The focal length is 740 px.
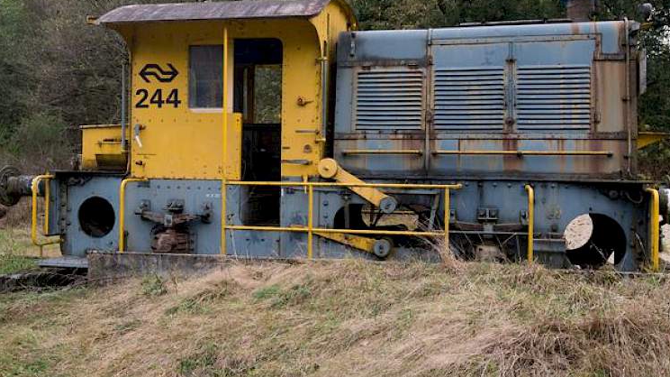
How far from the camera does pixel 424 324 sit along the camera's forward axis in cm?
552

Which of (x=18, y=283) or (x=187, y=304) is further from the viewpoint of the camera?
(x=18, y=283)

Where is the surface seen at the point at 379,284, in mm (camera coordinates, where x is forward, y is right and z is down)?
(6656, 399, 859)

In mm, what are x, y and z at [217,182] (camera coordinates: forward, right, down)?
(8473, -1351, -68)

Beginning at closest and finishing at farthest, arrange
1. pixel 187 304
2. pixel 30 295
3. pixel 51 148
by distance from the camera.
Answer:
pixel 187 304 < pixel 30 295 < pixel 51 148

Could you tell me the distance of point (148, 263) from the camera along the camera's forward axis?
7.98 meters

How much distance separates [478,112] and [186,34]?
137 inches

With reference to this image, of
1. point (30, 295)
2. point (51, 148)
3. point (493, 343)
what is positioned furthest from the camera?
point (51, 148)

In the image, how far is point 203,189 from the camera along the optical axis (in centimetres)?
852

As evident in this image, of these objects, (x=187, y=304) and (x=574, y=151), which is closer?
(x=187, y=304)

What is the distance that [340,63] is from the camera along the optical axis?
28.7 feet

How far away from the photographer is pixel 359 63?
8.71m

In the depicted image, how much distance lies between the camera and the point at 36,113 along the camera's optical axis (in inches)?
1004

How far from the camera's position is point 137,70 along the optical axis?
8697 mm

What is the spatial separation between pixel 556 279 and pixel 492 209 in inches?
70.8

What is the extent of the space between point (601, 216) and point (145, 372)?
5.16 metres

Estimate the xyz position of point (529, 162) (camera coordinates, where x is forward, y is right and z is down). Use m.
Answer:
(8.24, 2.16, -0.29)

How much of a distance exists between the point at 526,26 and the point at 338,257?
3.40 metres

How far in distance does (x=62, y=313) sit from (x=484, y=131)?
4890 millimetres

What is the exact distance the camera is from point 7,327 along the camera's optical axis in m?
6.91

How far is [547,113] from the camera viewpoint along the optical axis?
8254 millimetres

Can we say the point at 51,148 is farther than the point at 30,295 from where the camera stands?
Yes

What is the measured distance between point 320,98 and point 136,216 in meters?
2.57
